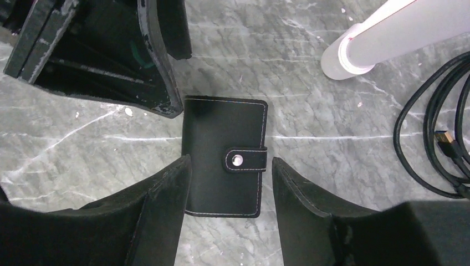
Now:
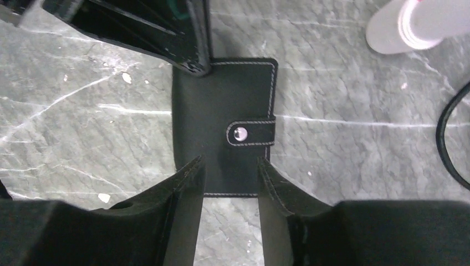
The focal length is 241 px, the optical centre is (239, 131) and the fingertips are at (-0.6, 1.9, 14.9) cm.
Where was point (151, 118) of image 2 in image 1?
[149, 145]
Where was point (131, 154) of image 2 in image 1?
[132, 177]
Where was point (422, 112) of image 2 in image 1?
[378, 125]
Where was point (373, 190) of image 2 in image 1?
[348, 197]
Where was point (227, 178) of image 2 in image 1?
[224, 199]
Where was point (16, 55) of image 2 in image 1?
[37, 99]
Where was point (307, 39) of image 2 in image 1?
[275, 72]
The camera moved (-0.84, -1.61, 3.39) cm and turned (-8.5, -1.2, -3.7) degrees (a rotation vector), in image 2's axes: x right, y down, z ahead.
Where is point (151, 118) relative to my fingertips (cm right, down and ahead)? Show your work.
Match in image 1: (149, 145)
Lens distortion: small, but the parallax is too slight for a reliable depth
Estimated depth ~ 19.5 cm
Right of the camera = (x - centre x) * depth / focal length = (151 - 239) * 19.5 / 241 = -7.1 cm
Down from the camera = (y - centre y) * depth / focal length = (118 - 131) * 19.5 / 241 = -1.1 cm
Offset = (right, down, depth) - fingertips = (-7.1, -1.1, 19.5) - (-0.6, 1.9, 14.9) = (-6.5, -3.0, 4.6) cm
Between the fingers? no
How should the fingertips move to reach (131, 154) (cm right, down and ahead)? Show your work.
Match in image 1: (132, 177)
Lens distortion: small
Without the rotation = (132, 177) rotated by (8.5, 1.2, 3.7) degrees = (138, 134)
Parallax in y = 134 - 154 = -20 px
Pixels from centre = 134 - 131 = 3 px
Depth = (focal length * move down - pixels from centre * move ahead) / parallax = (241 * (-1.61) - 3 * 3.39) / (-20) = (-388.01 - 10.17) / (-20) = -398.18 / (-20) = 19.9 cm
Right of the camera = (x - centre x) * depth / focal length = (131 - 239) * 19.9 / 241 = -8.9 cm
Down from the camera = (y - centre y) * depth / focal length = (154 - 131) * 19.9 / 241 = 1.9 cm
Offset = (right, down, depth) - fingertips = (-8.9, 1.9, 19.9) - (-0.6, 1.9, 14.9) = (-8.3, 0.0, 5.0) cm
Between the fingers? no
